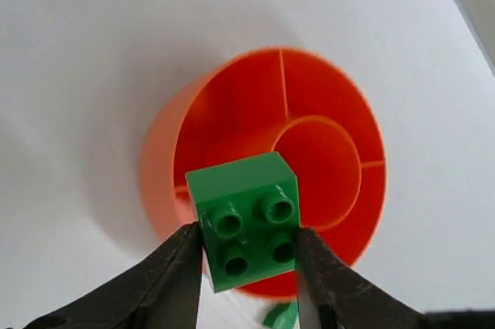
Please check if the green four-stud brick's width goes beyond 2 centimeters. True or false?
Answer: true
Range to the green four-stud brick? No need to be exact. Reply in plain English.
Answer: 14 centimeters from the camera.
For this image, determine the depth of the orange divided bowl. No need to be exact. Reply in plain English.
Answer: 25 centimeters.
